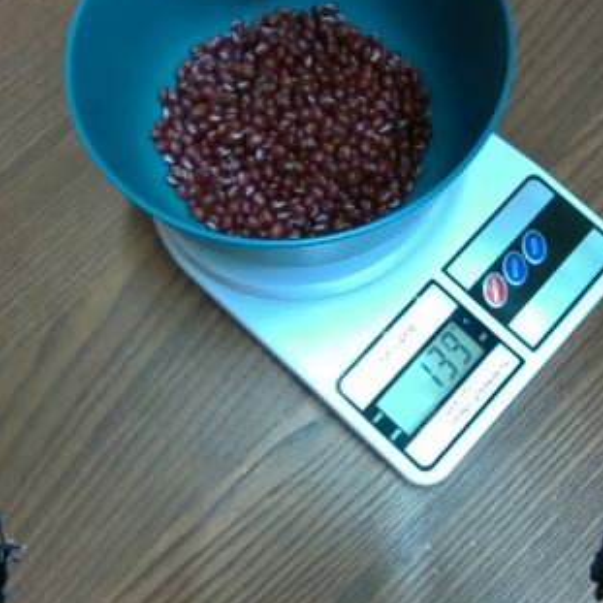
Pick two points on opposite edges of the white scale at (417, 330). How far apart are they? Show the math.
Actual size ~ 15.0 cm
Edges: (286, 364), (498, 138)
Size in pixels = sqrt((498 - 286)**2 + (364 - 138)**2) = 310 px
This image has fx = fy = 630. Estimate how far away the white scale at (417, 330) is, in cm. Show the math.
Distance from the camera = focal length * actual size / size in pixels = 630 * 15.0 / 310 = 30.5 cm
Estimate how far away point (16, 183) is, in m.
0.338
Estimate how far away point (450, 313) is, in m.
0.283
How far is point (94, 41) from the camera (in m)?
0.248
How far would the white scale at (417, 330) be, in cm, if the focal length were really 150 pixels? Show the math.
Distance from the camera = focal length * actual size / size in pixels = 150 * 15.0 / 310 = 7.3 cm
